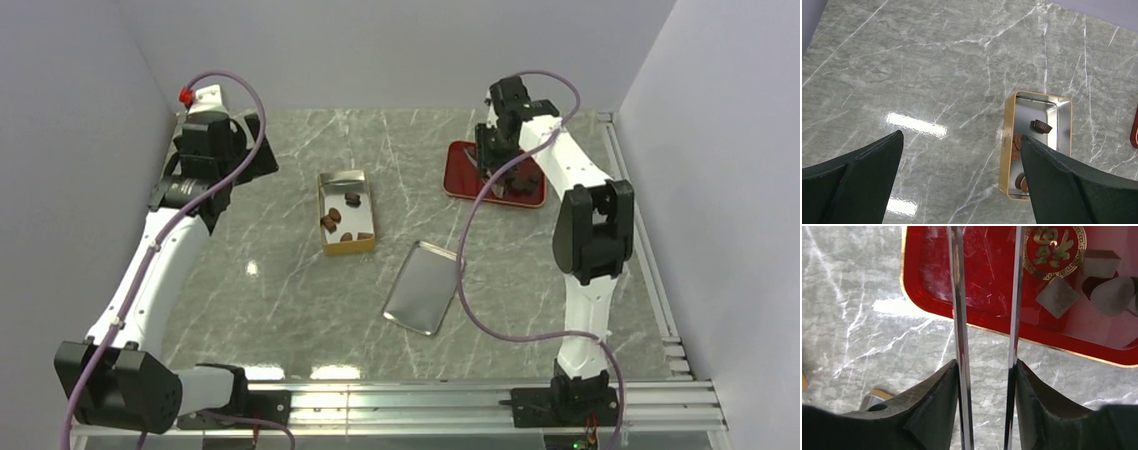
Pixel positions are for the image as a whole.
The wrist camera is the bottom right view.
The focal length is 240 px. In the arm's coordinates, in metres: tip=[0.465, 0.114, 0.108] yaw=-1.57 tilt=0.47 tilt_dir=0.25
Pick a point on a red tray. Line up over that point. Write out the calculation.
Red tray: at (927, 265)
Spot straight below the gripper: (1001, 318)
Error right in the picture ≈ -0.068 m
Error up in the picture ≈ 0.049 m
Picture right, in the arm's axes = (cos(yaw), sin(yaw)) = (cos(-1.57), sin(-1.57)) = (0.001, -1.000)
Picture up, in the arm's axes = (-sin(yaw), cos(yaw)) = (1.000, 0.001)
Move = error right * picture right + error up * picture up = -0.068 * (0.001, -1.000) + 0.049 * (1.000, 0.001) = (0.049, 0.068) m
New position = tip + move = (0.465, 0.114) + (0.049, 0.068) = (0.514, 0.182) m
Length of the move = sqrt(0.049^2 + 0.068^2) = 0.084 m
Lined up already (within 0.02 m)? 0.084 >= 0.02, so no
